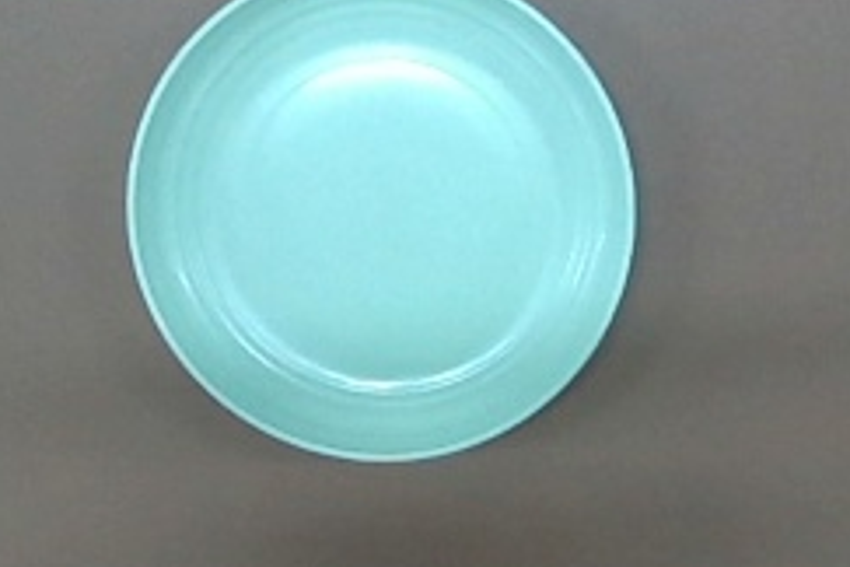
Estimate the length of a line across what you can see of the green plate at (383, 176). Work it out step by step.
Real size ≈ 19.5 cm
Edge pixels: (131, 210), (631, 210)
Size in the image = 631 - 131 = 500 px
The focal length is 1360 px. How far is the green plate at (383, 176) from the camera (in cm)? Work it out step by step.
Depth = focal length * real size / size in the image = 1360 * 19.5 / 500 = 53.0 cm
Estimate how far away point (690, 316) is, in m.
0.559
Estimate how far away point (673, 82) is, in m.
0.543
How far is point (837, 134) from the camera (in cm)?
54.7
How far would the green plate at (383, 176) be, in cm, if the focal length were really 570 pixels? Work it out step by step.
Depth = focal length * real size / size in the image = 570 * 19.5 / 500 = 22.2 cm
